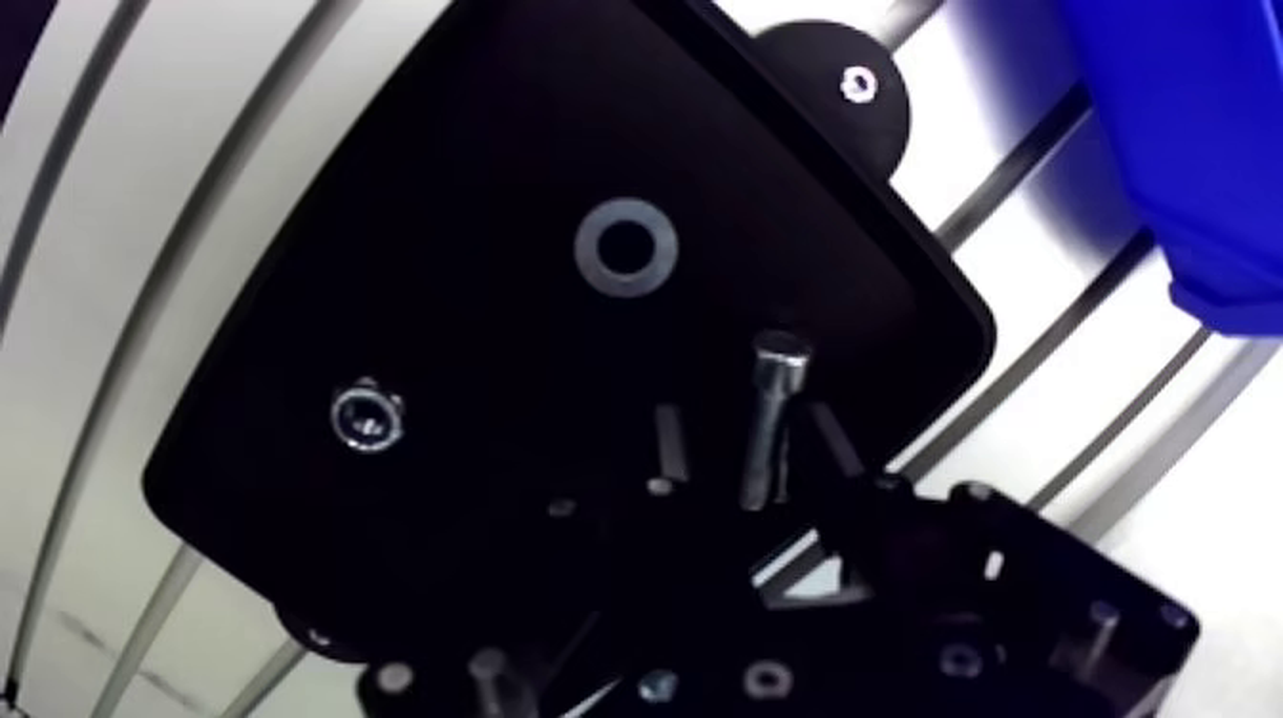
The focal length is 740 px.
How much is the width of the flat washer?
0.9 inches.
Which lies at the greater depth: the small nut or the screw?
The small nut.
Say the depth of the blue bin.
4.6 inches.
